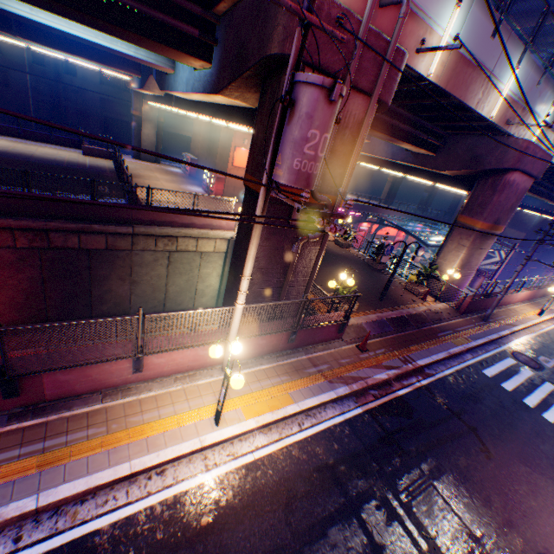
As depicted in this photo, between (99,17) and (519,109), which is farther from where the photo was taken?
(519,109)

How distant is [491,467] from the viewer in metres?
7.73

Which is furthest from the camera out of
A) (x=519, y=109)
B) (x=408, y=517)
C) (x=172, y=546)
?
(x=519, y=109)

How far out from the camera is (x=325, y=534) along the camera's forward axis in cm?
539

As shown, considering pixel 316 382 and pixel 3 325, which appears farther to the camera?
pixel 316 382

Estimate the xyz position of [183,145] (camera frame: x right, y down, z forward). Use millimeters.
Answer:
(-15684, -22104, 46688)

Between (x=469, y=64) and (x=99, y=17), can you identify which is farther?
(x=469, y=64)

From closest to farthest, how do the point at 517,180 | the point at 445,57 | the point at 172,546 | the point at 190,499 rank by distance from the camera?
the point at 172,546
the point at 190,499
the point at 445,57
the point at 517,180

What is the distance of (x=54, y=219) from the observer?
13328 mm

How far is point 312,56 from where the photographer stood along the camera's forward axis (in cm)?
649

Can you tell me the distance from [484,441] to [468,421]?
2.07 feet

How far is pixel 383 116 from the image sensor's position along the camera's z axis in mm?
13156

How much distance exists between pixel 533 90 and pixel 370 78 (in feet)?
36.4

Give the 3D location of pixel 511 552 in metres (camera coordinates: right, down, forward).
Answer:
(5.02, 5.91, 5.94)

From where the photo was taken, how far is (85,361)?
229 inches

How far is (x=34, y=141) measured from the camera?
27.3m

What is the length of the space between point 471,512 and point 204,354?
7457 mm

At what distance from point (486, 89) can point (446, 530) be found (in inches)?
583

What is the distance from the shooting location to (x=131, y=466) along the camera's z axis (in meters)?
5.39

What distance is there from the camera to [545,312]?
20984 millimetres

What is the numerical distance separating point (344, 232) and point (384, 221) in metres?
32.4

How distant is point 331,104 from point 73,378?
7.43 meters

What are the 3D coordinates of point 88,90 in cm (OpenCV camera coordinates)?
(-2398, -2376, 3528)
